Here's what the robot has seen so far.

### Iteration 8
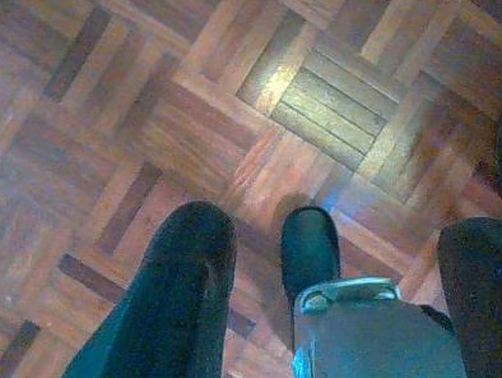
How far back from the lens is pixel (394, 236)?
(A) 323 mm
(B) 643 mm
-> (B)

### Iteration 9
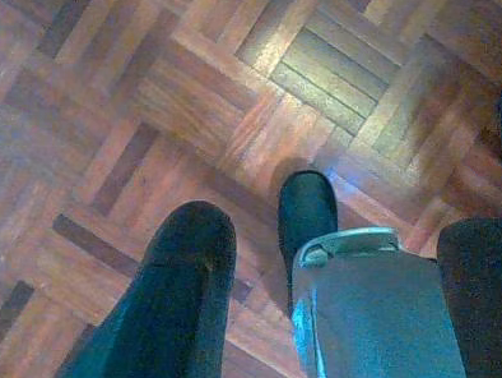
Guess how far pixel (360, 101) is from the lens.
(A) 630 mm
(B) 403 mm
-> (A)
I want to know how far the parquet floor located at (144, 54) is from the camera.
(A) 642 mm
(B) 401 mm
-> (A)
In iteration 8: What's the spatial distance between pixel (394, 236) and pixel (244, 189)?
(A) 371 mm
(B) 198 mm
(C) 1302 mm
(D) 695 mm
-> (B)
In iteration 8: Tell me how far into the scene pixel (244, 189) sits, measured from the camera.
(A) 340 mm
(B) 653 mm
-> (B)
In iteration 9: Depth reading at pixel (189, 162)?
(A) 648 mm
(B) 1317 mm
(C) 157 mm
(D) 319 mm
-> (A)
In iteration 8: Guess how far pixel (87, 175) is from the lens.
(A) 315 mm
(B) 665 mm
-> (B)
